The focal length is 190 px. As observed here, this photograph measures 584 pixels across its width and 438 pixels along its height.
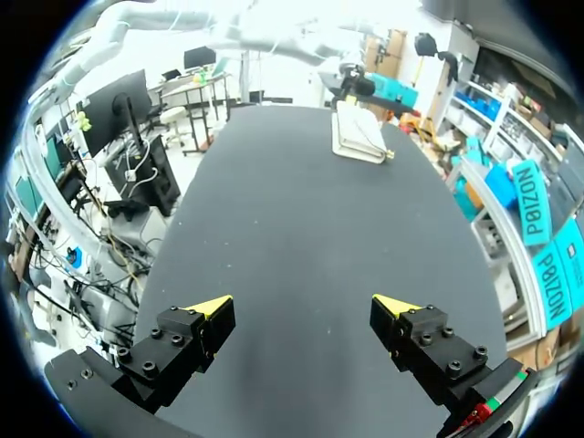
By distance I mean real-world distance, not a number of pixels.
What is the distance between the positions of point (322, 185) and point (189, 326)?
0.357m

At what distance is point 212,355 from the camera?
0.074 meters

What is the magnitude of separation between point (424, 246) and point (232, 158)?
46.2 centimetres

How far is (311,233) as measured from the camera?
0.311 m

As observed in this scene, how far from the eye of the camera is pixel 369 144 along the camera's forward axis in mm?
444

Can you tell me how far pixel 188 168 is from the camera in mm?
1596

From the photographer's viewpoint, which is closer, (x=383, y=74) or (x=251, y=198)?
(x=251, y=198)

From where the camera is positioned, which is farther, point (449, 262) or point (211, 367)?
point (449, 262)

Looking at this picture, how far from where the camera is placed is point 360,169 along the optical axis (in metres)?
0.441

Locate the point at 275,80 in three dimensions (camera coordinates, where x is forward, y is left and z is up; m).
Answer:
(2.391, 0.426, 2.301)

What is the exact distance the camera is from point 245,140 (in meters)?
0.480

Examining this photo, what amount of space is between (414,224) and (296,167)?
0.283 meters

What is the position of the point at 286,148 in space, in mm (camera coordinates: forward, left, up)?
(464, 39, 200)

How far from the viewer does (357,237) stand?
31.4 cm

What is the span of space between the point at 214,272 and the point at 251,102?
6.494 feet

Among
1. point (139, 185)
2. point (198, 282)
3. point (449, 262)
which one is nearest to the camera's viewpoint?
point (198, 282)

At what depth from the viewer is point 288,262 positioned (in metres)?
0.275

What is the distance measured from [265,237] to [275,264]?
0.158ft

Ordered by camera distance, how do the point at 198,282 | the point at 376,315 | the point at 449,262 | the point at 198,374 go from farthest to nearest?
the point at 449,262, the point at 198,282, the point at 198,374, the point at 376,315

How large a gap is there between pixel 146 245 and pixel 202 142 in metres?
1.528

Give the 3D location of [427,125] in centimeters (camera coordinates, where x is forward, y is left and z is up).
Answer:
(263.0, -228.8, 185.4)

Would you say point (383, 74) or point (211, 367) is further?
point (383, 74)

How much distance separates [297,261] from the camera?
277mm
